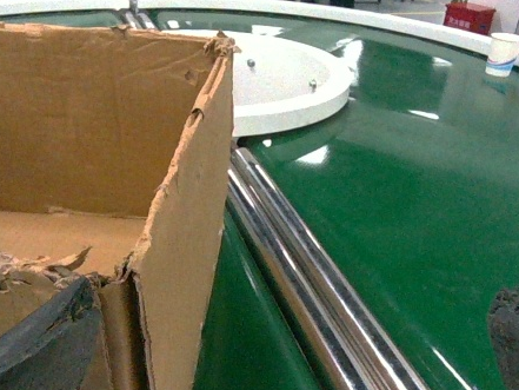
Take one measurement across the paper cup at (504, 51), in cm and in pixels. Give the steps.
True span ≈ 9.7 cm
Opposite edges: (501, 75), (508, 33)
Span in pixels = √((508 − 501)² + (75 − 33)²) = 43 px
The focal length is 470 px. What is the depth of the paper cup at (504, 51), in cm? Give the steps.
Distance from the camera = focal length × true span / span in pixels = 470 × 9.7 / 43 = 106.0 cm
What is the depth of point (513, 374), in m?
0.09
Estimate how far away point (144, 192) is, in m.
0.49
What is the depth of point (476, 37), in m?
1.25
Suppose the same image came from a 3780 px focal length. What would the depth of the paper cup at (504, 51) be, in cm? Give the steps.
Distance from the camera = focal length × true span / span in pixels = 3780 × 9.7 / 43 = 852.7 cm
